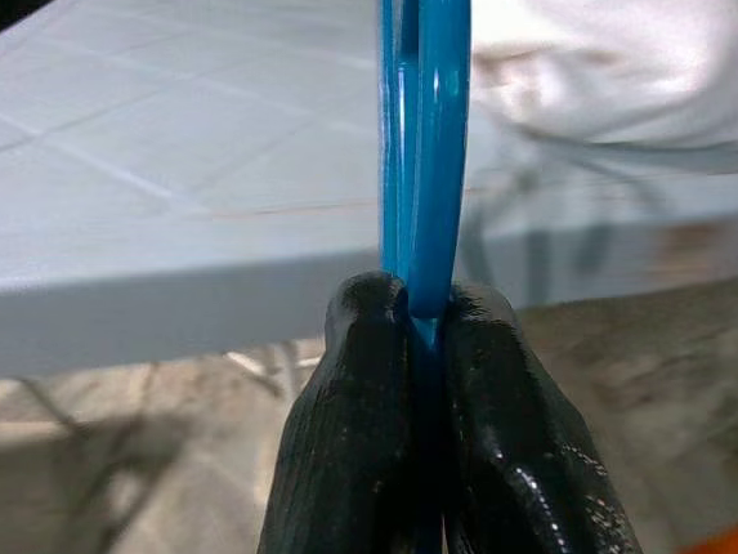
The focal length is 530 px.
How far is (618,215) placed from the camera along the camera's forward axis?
0.209m

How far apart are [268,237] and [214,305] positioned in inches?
1.36

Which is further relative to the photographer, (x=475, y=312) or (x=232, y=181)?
(x=232, y=181)

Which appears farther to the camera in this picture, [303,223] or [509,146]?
[509,146]

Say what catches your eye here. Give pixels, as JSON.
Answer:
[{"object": "blue hanger", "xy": [426, 134]}]

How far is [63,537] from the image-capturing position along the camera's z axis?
2.848 ft

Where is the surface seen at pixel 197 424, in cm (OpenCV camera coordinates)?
(-33.6, 29.1, 104.1)

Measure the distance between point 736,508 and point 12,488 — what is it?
1256 millimetres

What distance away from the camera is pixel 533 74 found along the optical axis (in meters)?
0.251

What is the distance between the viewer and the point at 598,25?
24.6 centimetres

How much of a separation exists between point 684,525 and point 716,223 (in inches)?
33.98

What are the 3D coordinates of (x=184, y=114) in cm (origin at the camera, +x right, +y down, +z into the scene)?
(-10.2, -9.1, 29.4)

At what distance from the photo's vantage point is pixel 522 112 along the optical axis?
257mm

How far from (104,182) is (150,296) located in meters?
0.068

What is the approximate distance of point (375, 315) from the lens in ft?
0.244

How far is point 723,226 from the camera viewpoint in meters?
0.222

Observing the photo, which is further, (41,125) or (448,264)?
(41,125)

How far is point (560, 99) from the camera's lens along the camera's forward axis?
247 mm
